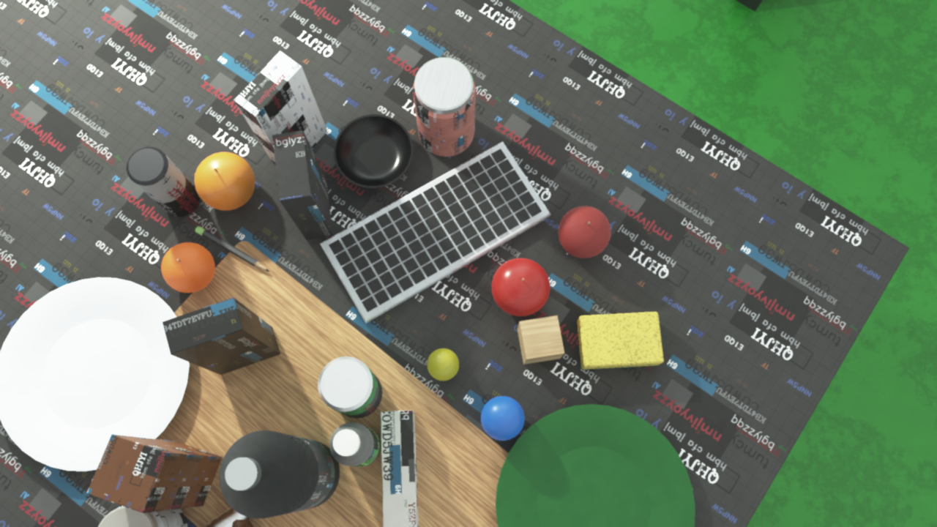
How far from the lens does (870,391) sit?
1.872 metres

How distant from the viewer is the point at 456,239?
110.0cm

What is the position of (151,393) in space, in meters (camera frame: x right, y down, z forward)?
(-0.424, 0.174, 1.054)

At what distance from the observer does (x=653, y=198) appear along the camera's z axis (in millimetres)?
1135

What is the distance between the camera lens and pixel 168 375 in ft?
3.459

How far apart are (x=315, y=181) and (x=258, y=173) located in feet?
0.538

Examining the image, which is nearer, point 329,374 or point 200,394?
point 329,374

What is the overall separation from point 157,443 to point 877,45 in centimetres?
205.0

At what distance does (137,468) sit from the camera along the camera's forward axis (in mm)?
843

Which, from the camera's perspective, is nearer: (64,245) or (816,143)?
(64,245)

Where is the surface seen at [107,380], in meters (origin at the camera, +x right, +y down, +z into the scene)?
(-0.486, 0.158, 1.060)

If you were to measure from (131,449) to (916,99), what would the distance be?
2.069 meters

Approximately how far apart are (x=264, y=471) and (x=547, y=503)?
16.27 inches

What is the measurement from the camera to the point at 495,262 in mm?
1109

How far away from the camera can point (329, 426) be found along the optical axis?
1.050 metres

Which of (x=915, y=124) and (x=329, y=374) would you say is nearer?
(x=329, y=374)

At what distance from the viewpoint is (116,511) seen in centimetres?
91.8

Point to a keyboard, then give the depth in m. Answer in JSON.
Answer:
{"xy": [434, 231], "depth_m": 1.103}
